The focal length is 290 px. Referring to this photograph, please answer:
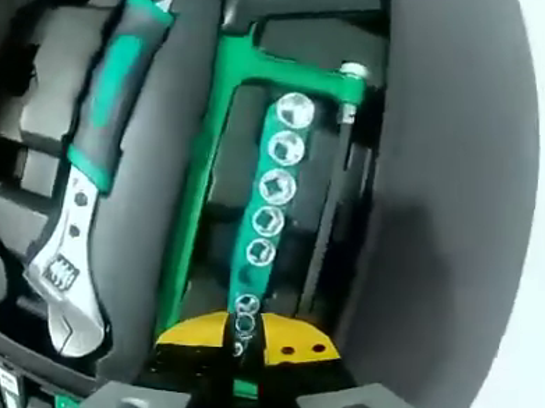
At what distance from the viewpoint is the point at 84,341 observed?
11.3 cm

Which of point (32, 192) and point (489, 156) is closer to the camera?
point (32, 192)

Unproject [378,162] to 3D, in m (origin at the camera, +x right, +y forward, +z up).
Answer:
(0.052, 0.137, 0.020)

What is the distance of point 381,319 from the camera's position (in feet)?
0.571

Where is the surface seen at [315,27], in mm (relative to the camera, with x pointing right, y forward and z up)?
(25, 135, 93)

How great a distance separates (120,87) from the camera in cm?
11.2

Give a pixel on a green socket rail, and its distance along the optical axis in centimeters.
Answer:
(266, 208), 12.8 centimeters

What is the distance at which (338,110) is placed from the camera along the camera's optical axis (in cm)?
14.0

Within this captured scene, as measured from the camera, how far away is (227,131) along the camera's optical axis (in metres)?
0.129

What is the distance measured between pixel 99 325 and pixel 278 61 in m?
0.156

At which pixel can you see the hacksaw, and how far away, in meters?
(225, 110), 0.129 meters

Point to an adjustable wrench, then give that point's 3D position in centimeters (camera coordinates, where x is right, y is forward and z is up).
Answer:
(85, 208), at (-8.4, 11.5, -0.3)

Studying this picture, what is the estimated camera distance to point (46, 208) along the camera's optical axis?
4.37 inches

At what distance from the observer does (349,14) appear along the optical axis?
0.135 metres

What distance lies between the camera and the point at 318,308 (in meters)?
0.139

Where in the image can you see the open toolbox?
(16,27)

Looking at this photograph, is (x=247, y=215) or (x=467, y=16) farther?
(x=467, y=16)

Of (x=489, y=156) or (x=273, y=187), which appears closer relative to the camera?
(x=273, y=187)

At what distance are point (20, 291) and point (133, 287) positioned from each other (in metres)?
0.079

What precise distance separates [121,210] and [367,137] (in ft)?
0.403

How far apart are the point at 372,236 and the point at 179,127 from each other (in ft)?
0.341
